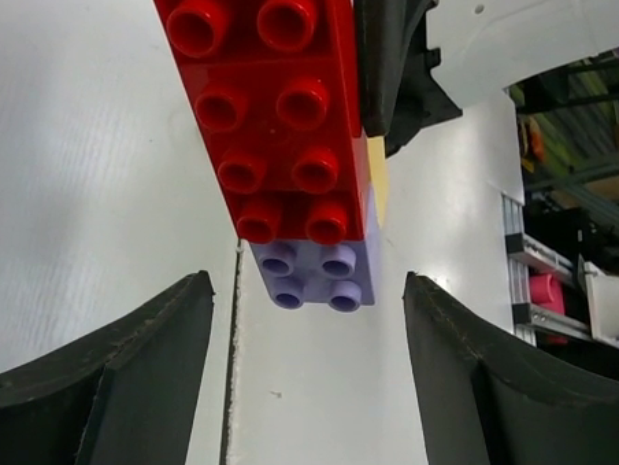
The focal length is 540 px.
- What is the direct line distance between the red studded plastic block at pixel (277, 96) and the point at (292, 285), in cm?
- 5cm or so.
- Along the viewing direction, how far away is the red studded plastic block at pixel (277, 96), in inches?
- Its depth is about 4in.
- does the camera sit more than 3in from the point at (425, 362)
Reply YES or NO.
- YES
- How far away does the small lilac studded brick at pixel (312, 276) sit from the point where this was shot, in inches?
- It's roughly 5in from the lens.
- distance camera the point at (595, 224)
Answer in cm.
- Roughly 268cm.
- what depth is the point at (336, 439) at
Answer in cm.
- Roughly 44cm.
